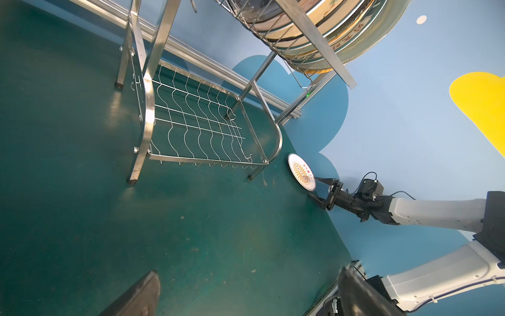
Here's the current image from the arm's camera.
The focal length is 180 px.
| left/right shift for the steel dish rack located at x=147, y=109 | 0.13 meters left. |
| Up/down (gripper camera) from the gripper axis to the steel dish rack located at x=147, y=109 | Up. |
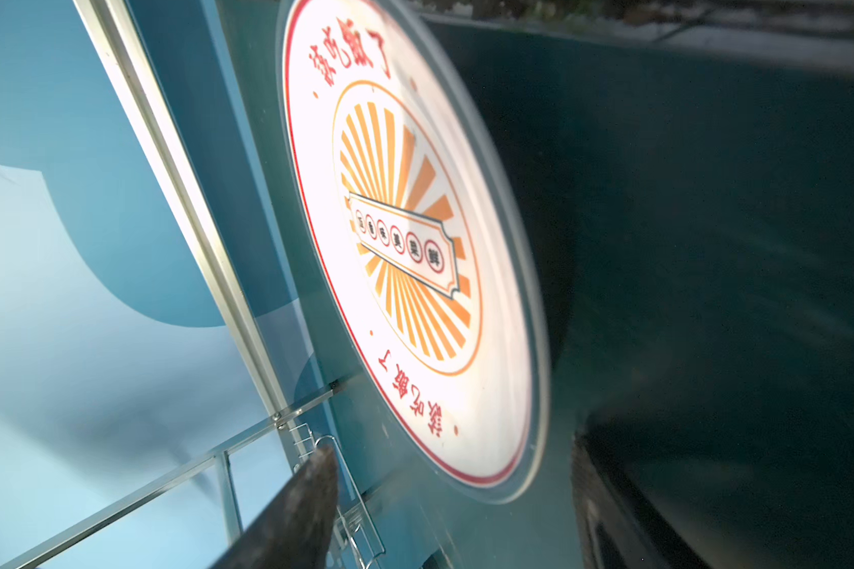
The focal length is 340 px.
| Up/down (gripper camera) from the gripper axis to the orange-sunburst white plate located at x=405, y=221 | Up. |
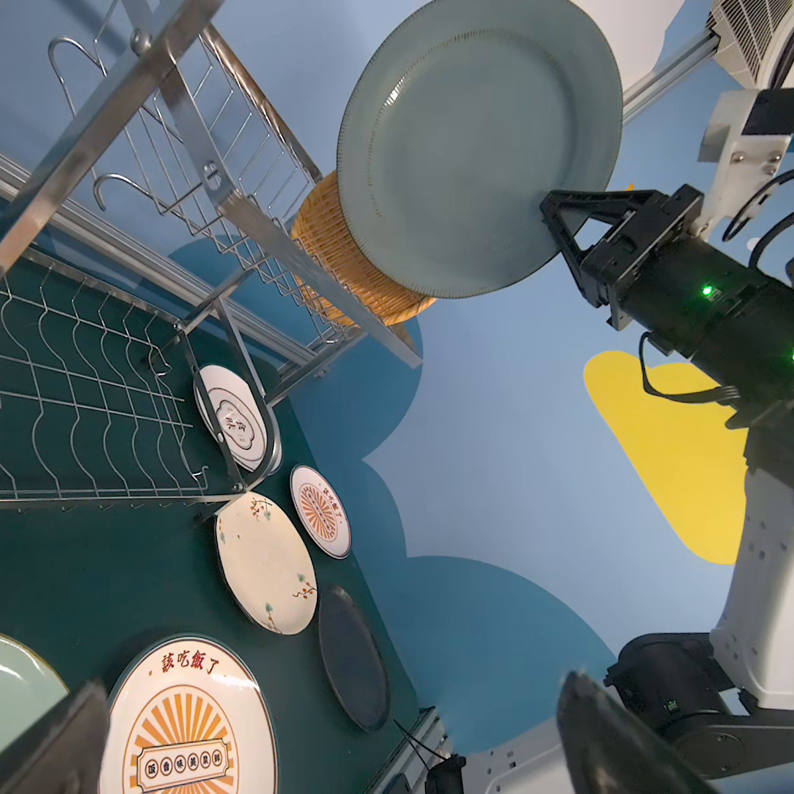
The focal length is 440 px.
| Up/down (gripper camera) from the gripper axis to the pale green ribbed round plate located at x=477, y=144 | Up. |
